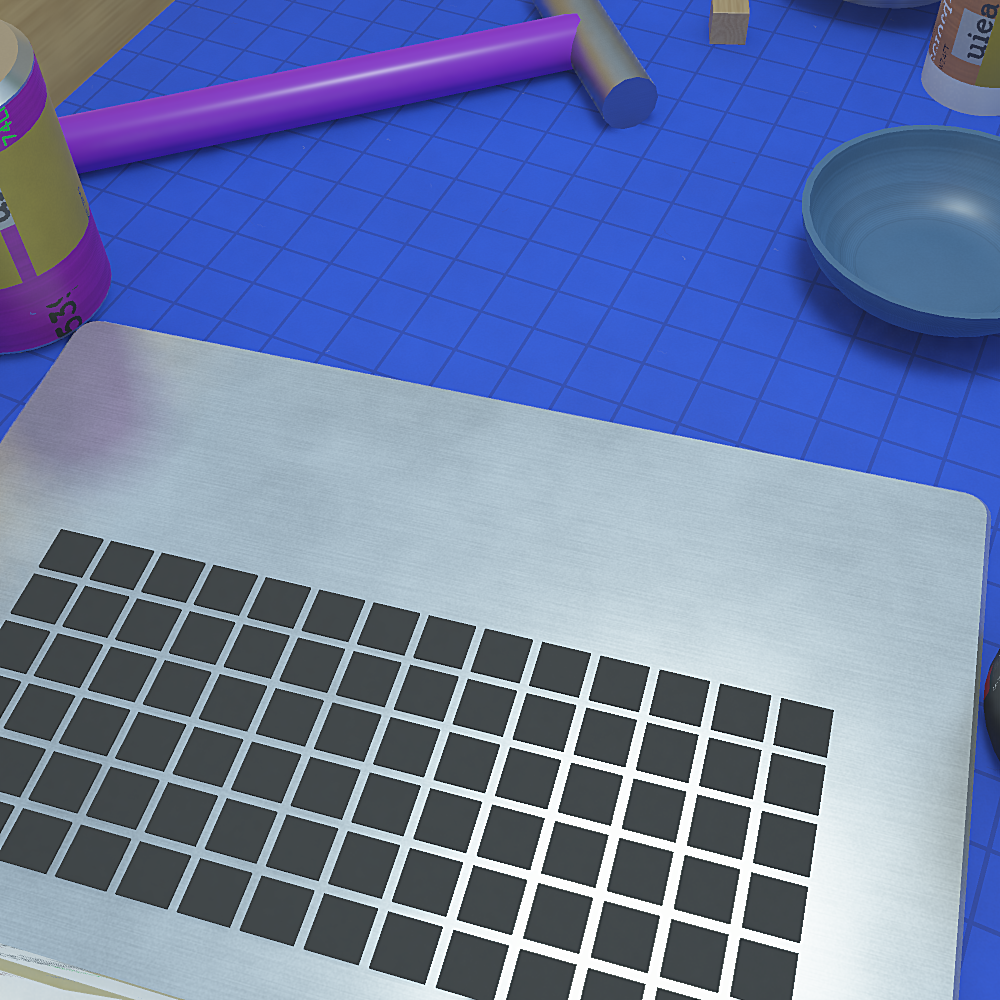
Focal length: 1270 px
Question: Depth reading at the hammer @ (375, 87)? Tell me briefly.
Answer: From the lens, the hammer @ (375, 87) is about 23 inches away.

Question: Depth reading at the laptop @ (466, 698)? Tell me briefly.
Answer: From the lens, the laptop @ (466, 698) is about 15 inches away.

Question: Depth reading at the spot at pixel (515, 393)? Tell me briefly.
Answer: From the lens, the spot at pixel (515, 393) is about 19 inches away.

